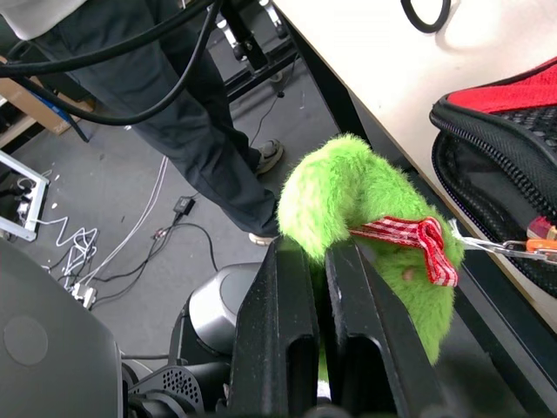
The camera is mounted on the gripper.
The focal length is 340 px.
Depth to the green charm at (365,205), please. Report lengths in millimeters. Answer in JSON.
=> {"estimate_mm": 100}
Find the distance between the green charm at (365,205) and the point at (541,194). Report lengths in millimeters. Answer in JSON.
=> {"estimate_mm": 75}
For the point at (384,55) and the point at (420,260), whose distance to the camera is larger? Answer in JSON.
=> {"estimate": "point at (384,55)"}
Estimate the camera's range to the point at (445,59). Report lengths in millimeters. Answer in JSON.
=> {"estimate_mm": 233}
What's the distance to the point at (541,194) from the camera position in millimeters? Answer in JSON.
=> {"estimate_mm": 124}
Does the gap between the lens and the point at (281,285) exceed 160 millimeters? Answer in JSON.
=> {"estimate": false}
